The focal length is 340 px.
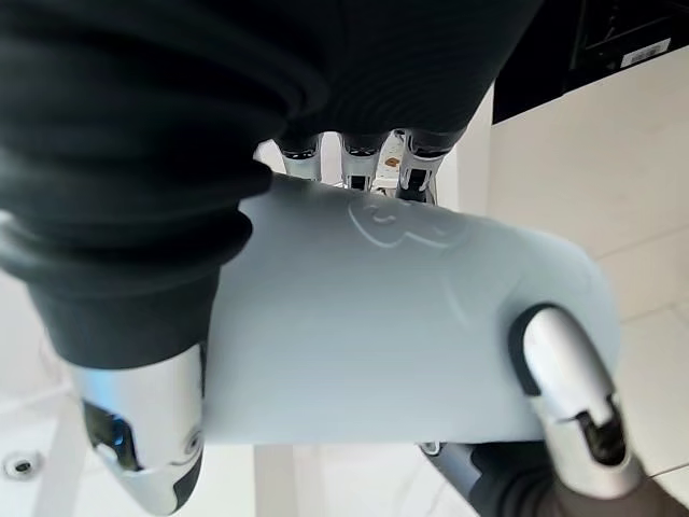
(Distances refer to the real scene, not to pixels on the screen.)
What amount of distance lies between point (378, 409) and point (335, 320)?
0.030 metres

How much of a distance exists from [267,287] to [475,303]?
6.2cm

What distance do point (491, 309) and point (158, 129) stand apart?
0.097 m

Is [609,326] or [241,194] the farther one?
[609,326]

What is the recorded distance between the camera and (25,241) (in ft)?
0.161

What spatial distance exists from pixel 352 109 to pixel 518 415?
0.396 ft

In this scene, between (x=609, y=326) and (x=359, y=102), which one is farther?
(x=609, y=326)

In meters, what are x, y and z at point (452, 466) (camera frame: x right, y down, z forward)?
(0.052, 0.080, 0.142)

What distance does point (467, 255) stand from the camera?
0.103 meters

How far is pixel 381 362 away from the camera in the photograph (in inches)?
3.69

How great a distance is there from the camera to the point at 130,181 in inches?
1.77

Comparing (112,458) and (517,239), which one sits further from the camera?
(517,239)

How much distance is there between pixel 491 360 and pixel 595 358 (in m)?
0.048

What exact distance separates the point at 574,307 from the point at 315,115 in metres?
0.099

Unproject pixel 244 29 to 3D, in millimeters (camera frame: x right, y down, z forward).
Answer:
(-11, -33, 46)

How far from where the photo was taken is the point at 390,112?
3.25 inches

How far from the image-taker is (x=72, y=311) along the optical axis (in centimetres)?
5.4

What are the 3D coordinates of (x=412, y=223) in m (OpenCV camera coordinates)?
(0.025, -0.015, 0.101)

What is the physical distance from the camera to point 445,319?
0.097m

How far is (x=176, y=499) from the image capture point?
0.082 m

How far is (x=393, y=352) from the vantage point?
0.308 feet
